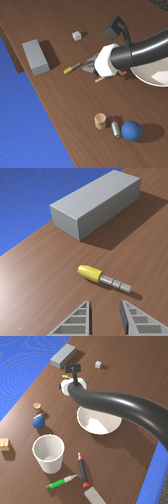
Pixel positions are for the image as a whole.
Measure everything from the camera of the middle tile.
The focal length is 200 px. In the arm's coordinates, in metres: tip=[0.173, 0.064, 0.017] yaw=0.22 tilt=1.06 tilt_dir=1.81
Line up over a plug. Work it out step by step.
Plug: pixel (99, 277)
Going straight down, the gripper lands at: (105, 325)
Offset right in the picture ~ -0.002 m
Offset up in the picture ~ 0.042 m
Picture right, in the arm's axes = (cos(yaw), sin(yaw)) = (cos(0.22), sin(0.22)) = (0.976, 0.218)
Picture up, in the arm's axes = (-sin(yaw), cos(yaw)) = (-0.218, 0.976)
Move = offset right * picture right + offset up * picture up = -0.002 * (0.976, 0.218) + 0.042 * (-0.218, 0.976) = (-0.011, 0.041) m
Goal = tip + move = (0.173, 0.064) + (-0.011, 0.041) = (0.162, 0.105) m
Length of the move = sqrt((-0.011)**2 + 0.041**2) = 0.042 m
Lined up before moving (within 0.02 m)? 0.042 >= 0.02, so no
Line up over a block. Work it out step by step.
Block: pixel (95, 203)
Going straight down, the gripper lands at: (105, 325)
Offset right in the picture ~ -0.004 m
Offset up in the picture ~ 0.131 m
Picture right, in the arm's axes = (cos(yaw), sin(yaw)) = (cos(0.22), sin(0.22)) = (0.976, 0.218)
Picture up, in the arm's axes = (-sin(yaw), cos(yaw)) = (-0.218, 0.976)
Move = offset right * picture right + offset up * picture up = -0.004 * (0.976, 0.218) + 0.131 * (-0.218, 0.976) = (-0.032, 0.127) m
Goal = tip + move = (0.173, 0.064) + (-0.032, 0.127) = (0.141, 0.191) m
Length of the move = sqrt((-0.032)**2 + 0.127**2) = 0.131 m
Lined up before moving (within 0.02 m)? 0.131 >= 0.02, so no
